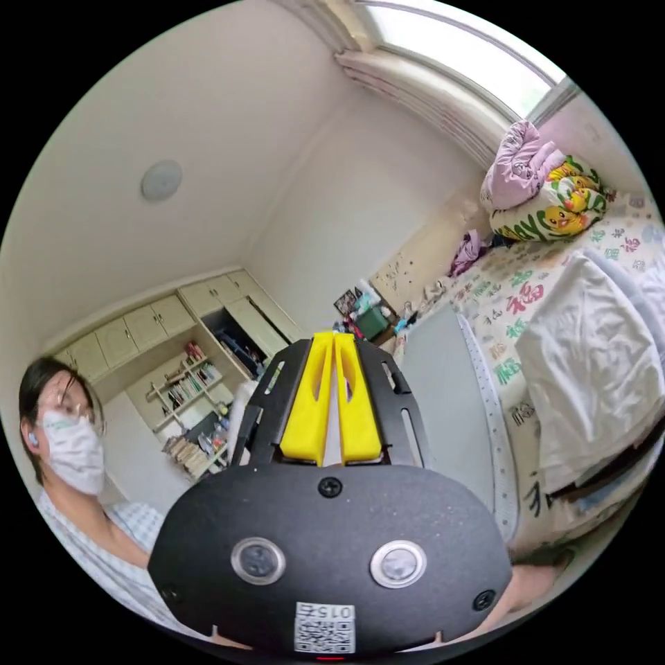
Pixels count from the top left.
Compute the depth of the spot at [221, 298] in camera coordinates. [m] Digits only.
2.55
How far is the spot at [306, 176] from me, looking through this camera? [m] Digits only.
2.16
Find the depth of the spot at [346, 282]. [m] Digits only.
2.59
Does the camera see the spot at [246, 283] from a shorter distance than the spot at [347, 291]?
No.
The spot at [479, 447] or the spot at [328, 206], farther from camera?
spot at [328, 206]
